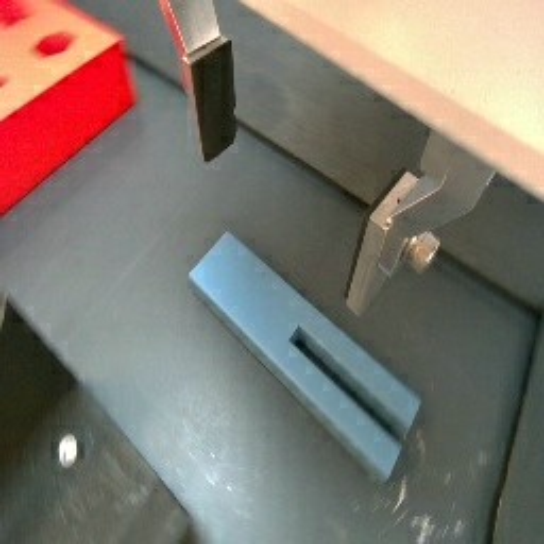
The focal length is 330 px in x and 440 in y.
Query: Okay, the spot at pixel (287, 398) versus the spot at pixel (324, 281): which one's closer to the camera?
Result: spot at pixel (287, 398)
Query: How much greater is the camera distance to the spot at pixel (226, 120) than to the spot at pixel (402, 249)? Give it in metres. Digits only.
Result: 0.045
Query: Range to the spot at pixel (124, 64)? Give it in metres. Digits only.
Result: 0.314
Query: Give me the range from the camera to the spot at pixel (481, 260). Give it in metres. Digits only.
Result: 0.230
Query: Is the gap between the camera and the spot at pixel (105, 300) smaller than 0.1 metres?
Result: no
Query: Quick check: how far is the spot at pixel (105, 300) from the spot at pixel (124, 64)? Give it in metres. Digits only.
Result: 0.183
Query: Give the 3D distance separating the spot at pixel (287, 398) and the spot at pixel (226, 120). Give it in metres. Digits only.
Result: 0.125
